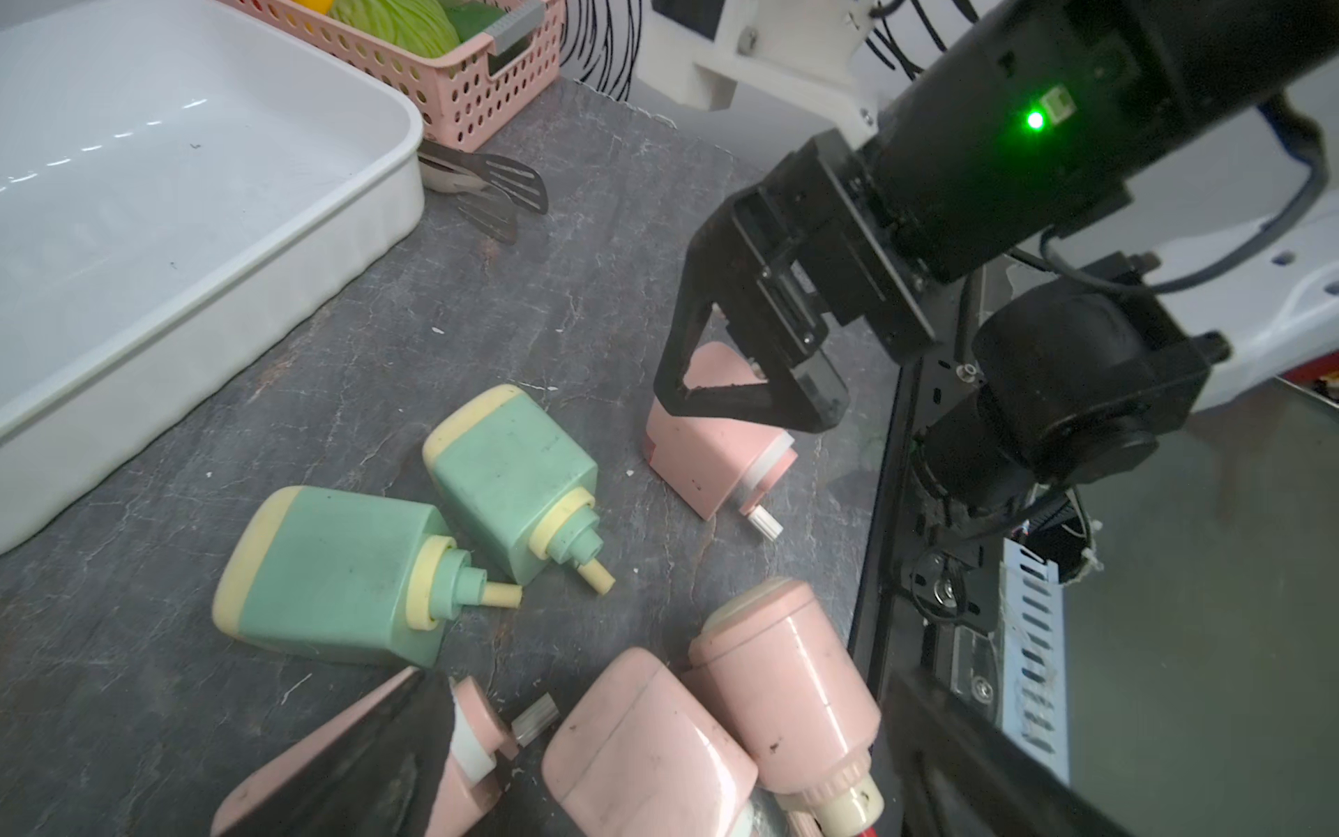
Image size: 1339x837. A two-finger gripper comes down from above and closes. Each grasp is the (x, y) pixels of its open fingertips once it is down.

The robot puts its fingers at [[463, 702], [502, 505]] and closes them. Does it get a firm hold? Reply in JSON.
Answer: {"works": false, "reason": "off_balance"}

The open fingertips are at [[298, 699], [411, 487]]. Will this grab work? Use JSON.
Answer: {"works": true}

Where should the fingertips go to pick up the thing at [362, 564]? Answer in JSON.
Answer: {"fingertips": [[344, 689], [411, 497]]}

